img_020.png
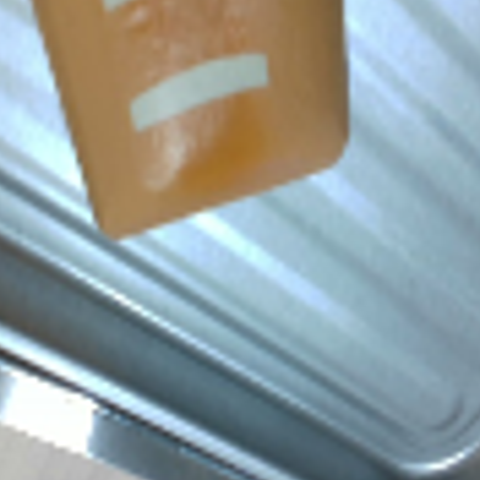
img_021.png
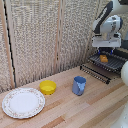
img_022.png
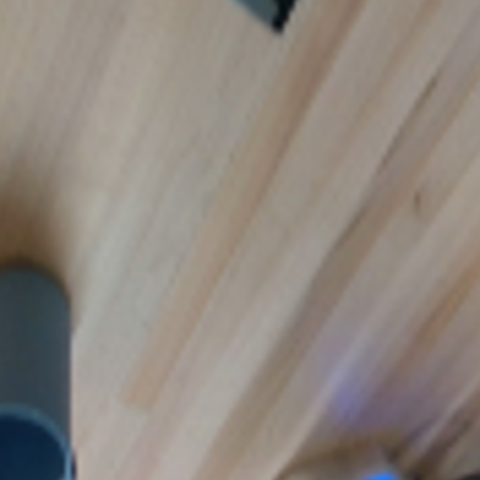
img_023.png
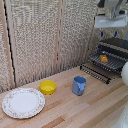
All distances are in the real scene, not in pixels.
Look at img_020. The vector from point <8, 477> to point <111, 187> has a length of 214 mm.
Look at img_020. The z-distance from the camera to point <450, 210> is 165 mm.
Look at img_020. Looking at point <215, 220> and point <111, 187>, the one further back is point <215, 220>.
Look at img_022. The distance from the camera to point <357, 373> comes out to 586 mm.
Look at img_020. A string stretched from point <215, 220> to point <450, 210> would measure 57 mm.
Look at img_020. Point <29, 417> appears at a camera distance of 225 mm.
